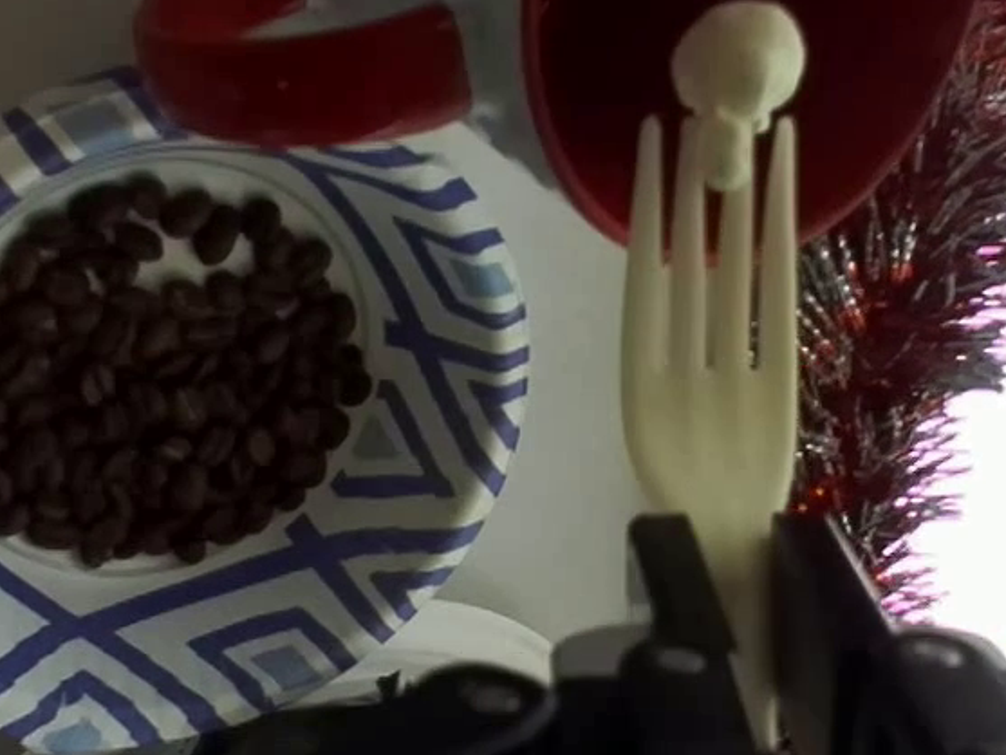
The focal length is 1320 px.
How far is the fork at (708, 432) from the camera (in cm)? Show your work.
Real size ~ 2.2 cm
Edge pixels: (625, 432), (797, 432)
Apparent size = 797 - 625 = 172 px
Depth = focal length * real size / apparent size = 1320 * 2.2 / 172 = 16.9 cm
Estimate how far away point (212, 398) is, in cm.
29.1
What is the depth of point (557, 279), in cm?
33.9
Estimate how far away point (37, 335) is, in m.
0.265
